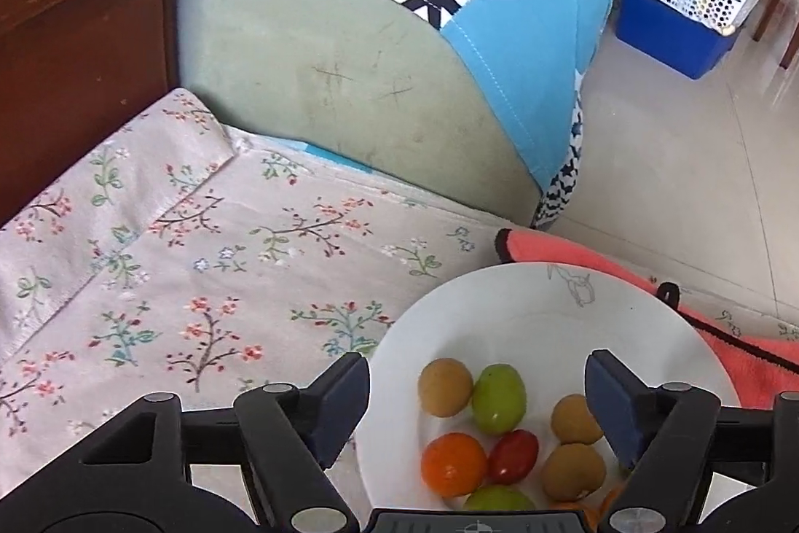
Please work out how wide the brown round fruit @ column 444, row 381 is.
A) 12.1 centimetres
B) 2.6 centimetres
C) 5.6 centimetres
B) 2.6 centimetres

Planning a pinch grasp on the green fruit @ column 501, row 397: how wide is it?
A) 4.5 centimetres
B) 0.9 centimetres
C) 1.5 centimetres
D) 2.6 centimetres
D) 2.6 centimetres

